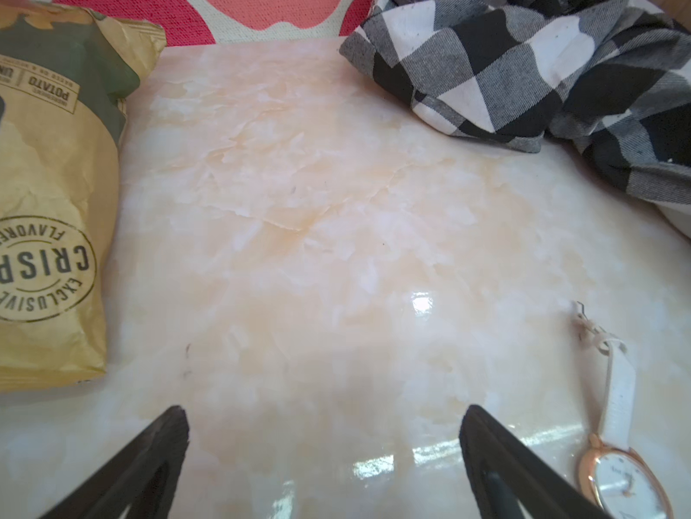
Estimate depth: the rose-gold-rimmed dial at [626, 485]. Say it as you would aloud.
one hundred twenty-nine millimetres

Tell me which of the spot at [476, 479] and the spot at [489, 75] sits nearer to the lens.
the spot at [476, 479]

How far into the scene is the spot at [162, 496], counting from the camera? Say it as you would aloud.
seventy-nine millimetres

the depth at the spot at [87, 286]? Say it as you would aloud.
one hundred twenty-nine millimetres

